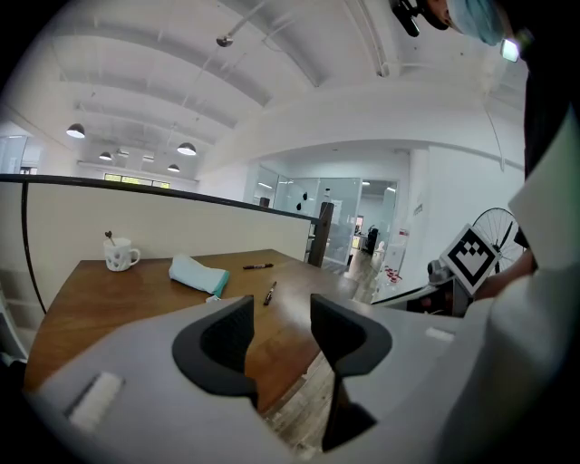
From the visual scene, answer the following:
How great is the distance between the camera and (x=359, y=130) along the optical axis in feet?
4.96

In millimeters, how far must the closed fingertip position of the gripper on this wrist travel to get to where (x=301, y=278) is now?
481

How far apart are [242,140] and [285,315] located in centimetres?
406.6

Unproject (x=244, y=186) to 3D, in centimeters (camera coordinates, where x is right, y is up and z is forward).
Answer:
(-109.9, 113.9, 340.7)

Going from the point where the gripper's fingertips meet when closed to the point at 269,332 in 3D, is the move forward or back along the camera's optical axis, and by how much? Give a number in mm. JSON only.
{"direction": "forward", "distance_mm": 146}

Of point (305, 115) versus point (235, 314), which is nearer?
point (235, 314)

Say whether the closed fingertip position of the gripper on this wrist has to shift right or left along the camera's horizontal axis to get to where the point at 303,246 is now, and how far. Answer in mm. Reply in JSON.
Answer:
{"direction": "right", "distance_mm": 156}

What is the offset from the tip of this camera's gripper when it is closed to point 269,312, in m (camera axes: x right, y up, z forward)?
(-0.051, -0.163, 0.214)

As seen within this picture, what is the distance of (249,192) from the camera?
357.7cm

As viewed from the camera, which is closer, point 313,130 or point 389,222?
point 313,130

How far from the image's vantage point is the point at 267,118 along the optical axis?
8.749ft

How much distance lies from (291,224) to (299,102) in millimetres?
2703

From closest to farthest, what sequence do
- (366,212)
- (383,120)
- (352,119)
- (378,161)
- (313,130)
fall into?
(383,120) → (352,119) → (313,130) → (378,161) → (366,212)

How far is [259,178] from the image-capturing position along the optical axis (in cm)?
386.7

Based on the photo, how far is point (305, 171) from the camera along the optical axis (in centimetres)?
409.8

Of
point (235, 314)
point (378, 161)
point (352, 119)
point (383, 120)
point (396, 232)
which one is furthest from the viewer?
point (378, 161)

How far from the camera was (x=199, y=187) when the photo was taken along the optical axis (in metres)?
4.69

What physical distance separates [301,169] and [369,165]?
2.04 meters

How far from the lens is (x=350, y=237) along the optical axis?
346.2 centimetres

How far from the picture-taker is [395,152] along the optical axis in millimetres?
2588

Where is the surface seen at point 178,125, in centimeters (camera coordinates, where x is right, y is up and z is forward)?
(-319.3, 308.4, 279.6)

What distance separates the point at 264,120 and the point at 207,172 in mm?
2843

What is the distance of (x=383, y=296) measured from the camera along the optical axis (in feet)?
4.52

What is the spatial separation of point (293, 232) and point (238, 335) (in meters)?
1.06

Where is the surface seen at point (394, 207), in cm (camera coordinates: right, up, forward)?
(263.8, 55.0, 279.5)

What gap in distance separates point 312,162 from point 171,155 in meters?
4.89

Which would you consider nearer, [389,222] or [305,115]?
[305,115]
